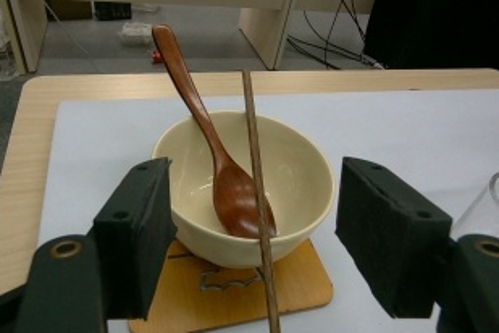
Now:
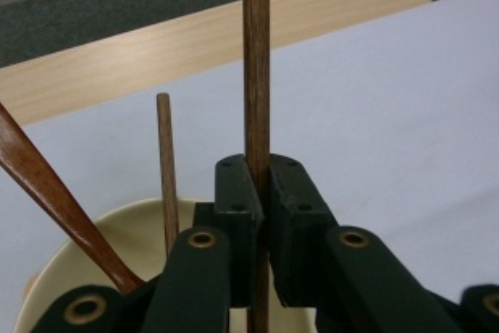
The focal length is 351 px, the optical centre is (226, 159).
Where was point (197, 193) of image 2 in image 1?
hidden
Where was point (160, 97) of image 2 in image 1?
[245, 71]
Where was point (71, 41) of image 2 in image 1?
hidden
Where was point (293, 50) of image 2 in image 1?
[313, 96]
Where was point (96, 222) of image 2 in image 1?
[205, 113]
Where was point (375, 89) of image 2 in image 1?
[368, 125]
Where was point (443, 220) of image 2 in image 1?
hidden
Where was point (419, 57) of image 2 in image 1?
[398, 115]
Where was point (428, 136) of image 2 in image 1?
[404, 154]
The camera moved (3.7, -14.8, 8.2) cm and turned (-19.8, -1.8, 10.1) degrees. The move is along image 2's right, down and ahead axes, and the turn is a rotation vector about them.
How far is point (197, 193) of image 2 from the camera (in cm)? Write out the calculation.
Same point in image 1: hidden, so can't triangulate
Estimated depth ≈ 24.0 cm
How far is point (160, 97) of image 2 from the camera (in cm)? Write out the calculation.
Same point in image 1: (245, 71)
Lens distortion: small
Without the rotation = (245, 71) rotated by (19.8, 1.8, -10.1) degrees = (230, -80)
Shift in y = -80 − 97 = -177 px
Pixels from centre = -80 − 159 = -239 px
Depth = (focal length × move down − pixels from centre × move ahead) / shift = (351 × (-14.8) − (-239) × 8.2) / (-177) = (-5194.8 − (-1959.8)) / (-177) = -3235 / (-177) = 18.3 cm
